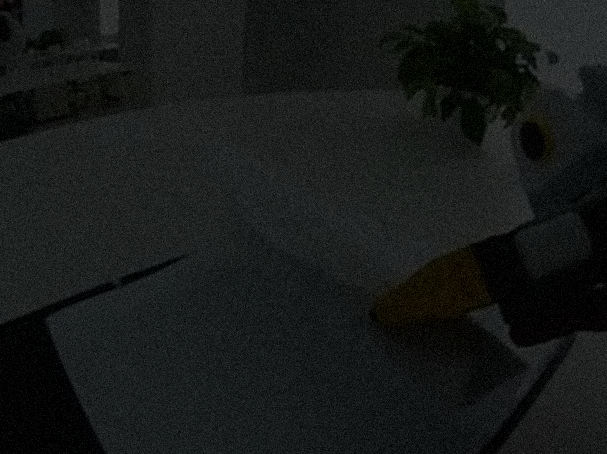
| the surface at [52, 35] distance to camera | 4440 millimeters. |
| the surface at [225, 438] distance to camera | 229 millimeters. |
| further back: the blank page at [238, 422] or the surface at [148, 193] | The surface at [148, 193]. |
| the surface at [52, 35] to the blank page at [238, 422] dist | 5858 millimeters. |
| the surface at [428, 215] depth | 552 millimeters. |
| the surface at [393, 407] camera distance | 256 millimeters. |
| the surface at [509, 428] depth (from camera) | 252 millimeters. |
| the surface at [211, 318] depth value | 325 millimeters. |
